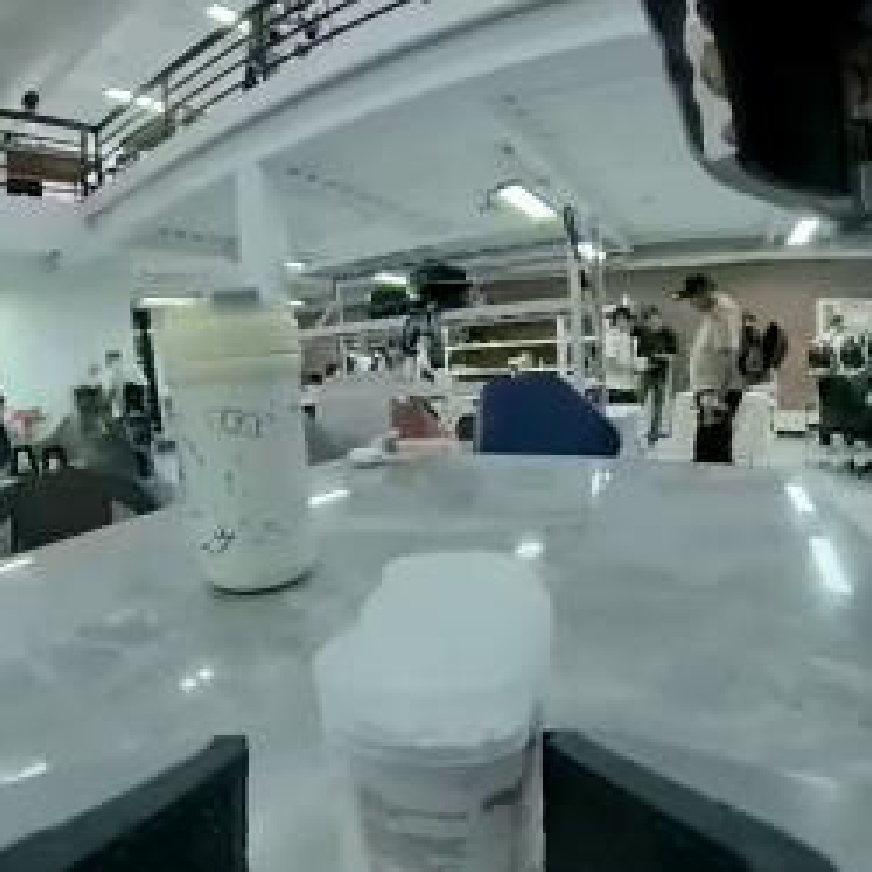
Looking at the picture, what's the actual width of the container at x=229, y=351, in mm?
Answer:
Best guess: 81 millimetres.
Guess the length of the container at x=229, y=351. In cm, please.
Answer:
That's around 18.4 centimetres.
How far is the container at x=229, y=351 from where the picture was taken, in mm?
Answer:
That's 293 millimetres.
